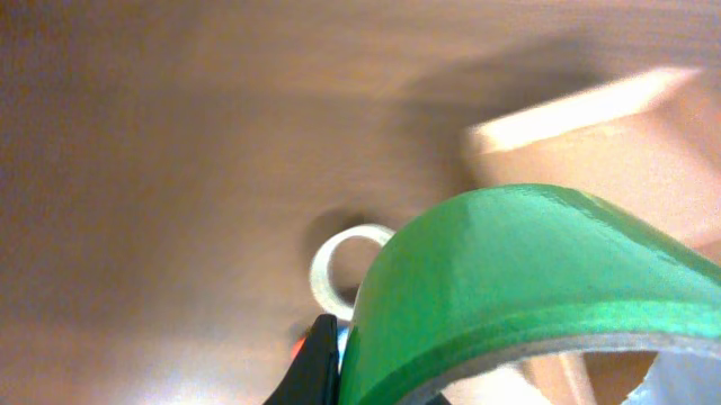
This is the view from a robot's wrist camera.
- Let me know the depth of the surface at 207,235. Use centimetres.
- around 38.3cm
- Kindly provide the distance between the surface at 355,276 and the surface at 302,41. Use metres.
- around 0.256m
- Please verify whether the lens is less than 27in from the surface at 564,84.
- yes
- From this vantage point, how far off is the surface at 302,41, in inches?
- around 15.3in
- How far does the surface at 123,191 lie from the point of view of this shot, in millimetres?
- around 383mm
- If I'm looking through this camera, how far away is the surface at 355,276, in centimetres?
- around 38.3cm
